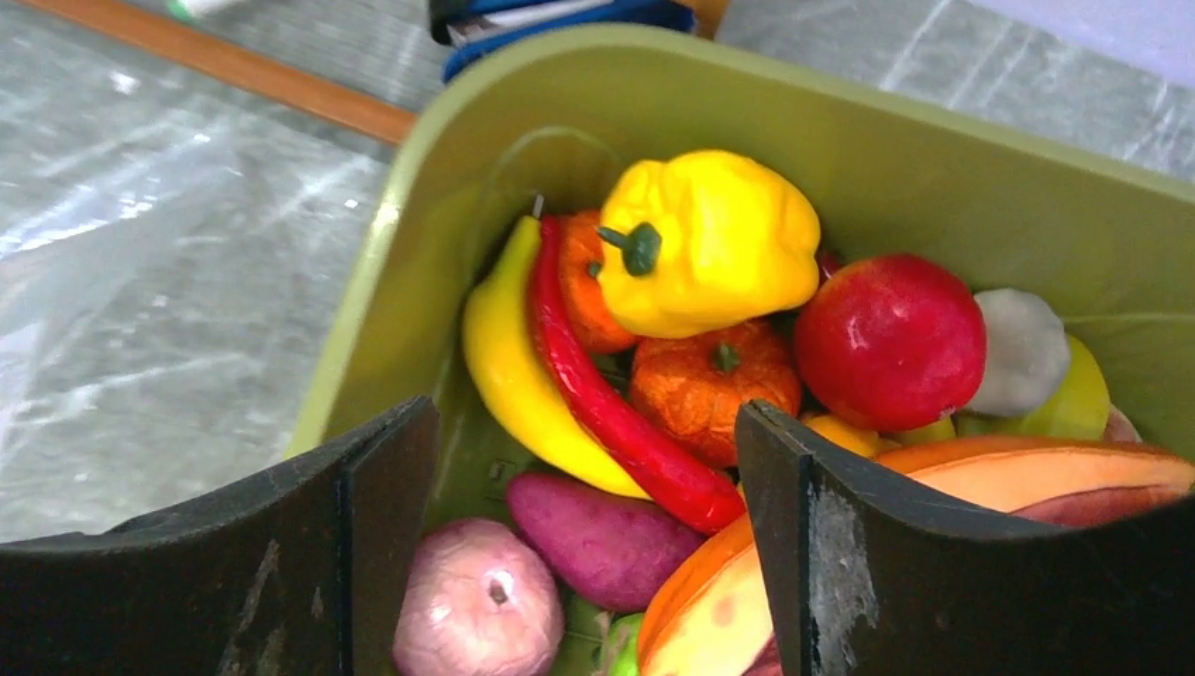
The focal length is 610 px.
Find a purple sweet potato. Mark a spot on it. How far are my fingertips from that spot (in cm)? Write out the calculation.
Where the fingertips would meet: pixel (584, 412), depth: about 14.9 cm
Purple sweet potato: pixel (599, 535), depth: about 26.8 cm
Ahead = object depth - fingertip depth = 26.8 - 14.9 = 11.9 cm
Right of the fingertips: about 0.2 cm
Down from the fingertips: about 6.9 cm
Distance = sqrt(ahead^2 + right^2 + down^2) = sqrt(11.9^2 + 0.2^2 + 6.9^2) = 13.8 cm
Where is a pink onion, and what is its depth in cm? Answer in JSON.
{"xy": [474, 599], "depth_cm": 24.1}
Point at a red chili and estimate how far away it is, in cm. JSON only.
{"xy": [620, 417], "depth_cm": 25.6}
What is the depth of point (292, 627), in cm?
8.1
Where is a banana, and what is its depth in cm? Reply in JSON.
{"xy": [509, 365], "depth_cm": 26.7}
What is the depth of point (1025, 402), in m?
0.268
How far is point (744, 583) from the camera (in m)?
0.214
